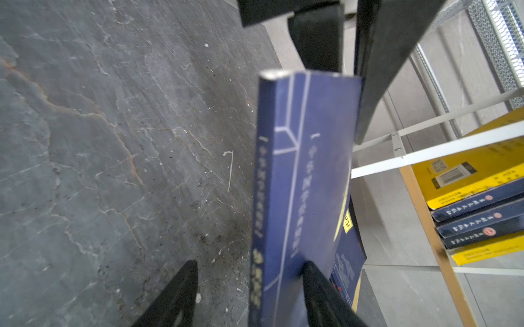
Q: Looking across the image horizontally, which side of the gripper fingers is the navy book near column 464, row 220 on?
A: right
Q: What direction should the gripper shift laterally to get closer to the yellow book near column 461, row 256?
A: right
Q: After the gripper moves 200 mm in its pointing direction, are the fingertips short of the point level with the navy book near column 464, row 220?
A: no
